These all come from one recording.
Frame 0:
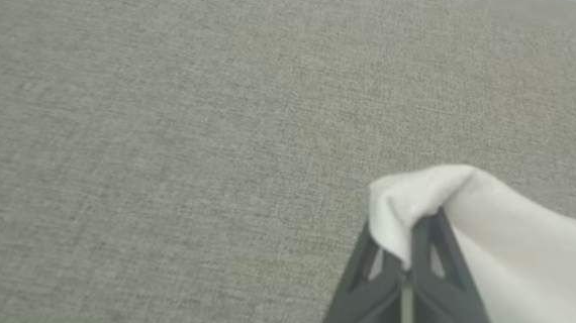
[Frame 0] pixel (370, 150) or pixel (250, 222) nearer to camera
pixel (250, 222)
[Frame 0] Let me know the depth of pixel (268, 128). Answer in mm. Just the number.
201
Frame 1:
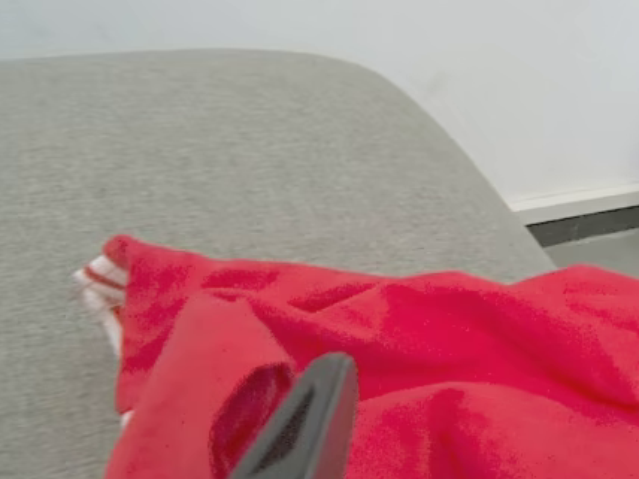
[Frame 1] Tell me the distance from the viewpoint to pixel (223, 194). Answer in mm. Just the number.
314
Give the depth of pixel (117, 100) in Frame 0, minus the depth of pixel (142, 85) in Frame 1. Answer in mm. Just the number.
-178
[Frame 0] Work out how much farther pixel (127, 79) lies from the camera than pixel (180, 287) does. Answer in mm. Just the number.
65
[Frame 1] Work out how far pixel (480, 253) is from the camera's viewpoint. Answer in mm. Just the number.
305
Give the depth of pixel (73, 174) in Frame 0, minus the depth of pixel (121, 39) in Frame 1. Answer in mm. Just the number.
-388
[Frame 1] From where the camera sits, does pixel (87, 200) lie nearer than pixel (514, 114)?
yep
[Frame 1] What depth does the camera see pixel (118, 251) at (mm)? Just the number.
230
